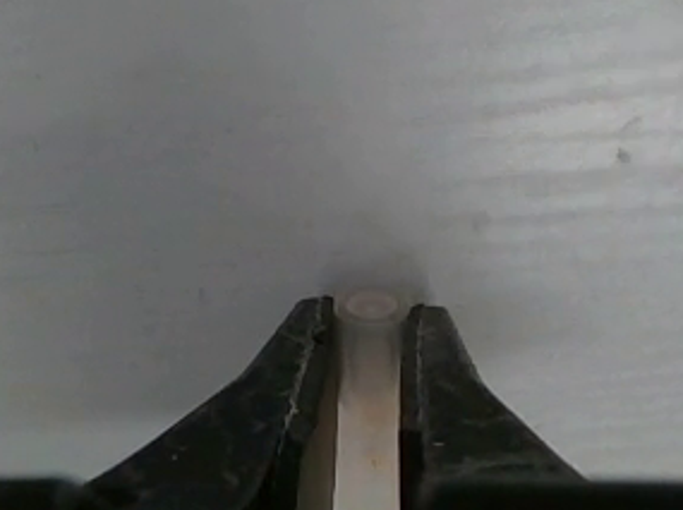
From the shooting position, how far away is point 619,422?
0.17m

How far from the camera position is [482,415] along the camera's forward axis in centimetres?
9.7

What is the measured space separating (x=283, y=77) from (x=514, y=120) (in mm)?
35

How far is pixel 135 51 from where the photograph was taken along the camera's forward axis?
0.14 m

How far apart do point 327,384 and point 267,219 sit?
45 mm

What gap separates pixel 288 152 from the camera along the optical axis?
143 mm

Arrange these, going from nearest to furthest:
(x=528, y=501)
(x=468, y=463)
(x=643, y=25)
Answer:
(x=528, y=501)
(x=468, y=463)
(x=643, y=25)

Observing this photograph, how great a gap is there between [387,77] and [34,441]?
87mm

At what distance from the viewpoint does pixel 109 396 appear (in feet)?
0.53

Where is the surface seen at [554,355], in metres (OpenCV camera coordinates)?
(0.036, 0.017, 0.158)

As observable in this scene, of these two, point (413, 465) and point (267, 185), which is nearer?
point (413, 465)

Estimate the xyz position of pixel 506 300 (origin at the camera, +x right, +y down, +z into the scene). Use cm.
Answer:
(2.7, 0.7, 15.4)

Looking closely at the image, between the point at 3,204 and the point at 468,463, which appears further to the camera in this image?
the point at 3,204

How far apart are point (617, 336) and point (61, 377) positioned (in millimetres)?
93

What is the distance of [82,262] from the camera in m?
0.15

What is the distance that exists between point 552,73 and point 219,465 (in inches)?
3.18

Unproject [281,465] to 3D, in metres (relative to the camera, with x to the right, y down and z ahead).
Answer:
(-0.005, 0.019, 0.086)

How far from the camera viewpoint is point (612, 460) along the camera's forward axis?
16.9 centimetres

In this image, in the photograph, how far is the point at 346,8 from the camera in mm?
133

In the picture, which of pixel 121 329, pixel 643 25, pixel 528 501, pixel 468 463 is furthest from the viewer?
pixel 121 329

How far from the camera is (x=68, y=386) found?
0.16 metres

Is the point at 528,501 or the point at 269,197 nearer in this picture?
the point at 528,501
